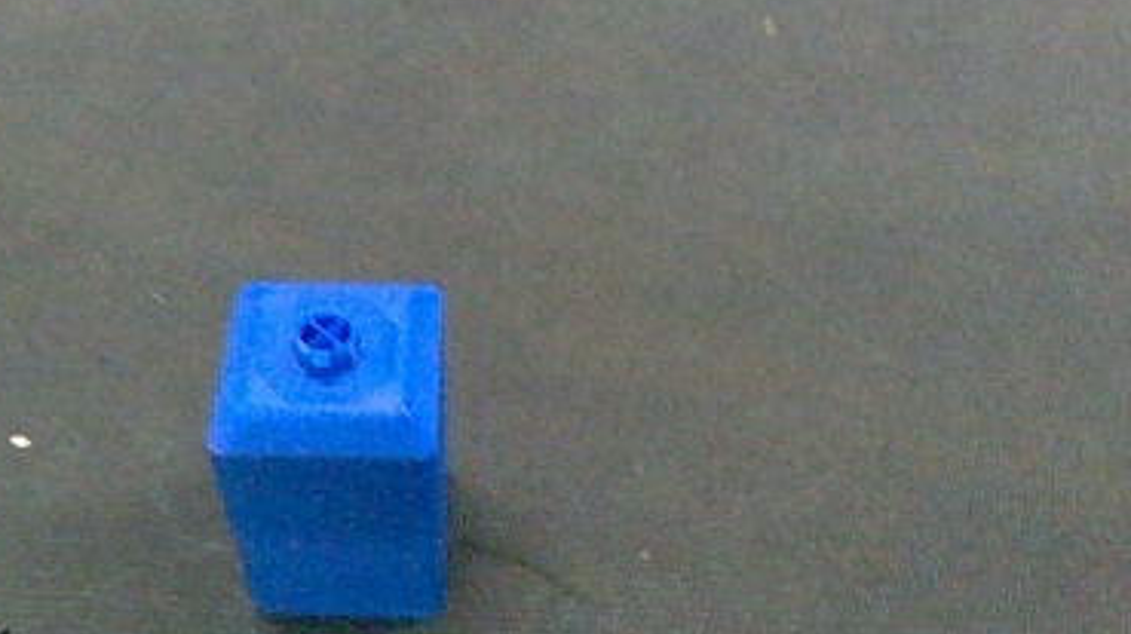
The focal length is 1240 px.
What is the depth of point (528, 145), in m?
0.41
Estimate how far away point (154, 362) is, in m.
0.35
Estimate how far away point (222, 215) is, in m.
0.39
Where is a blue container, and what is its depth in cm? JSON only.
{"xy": [326, 433], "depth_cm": 24.5}
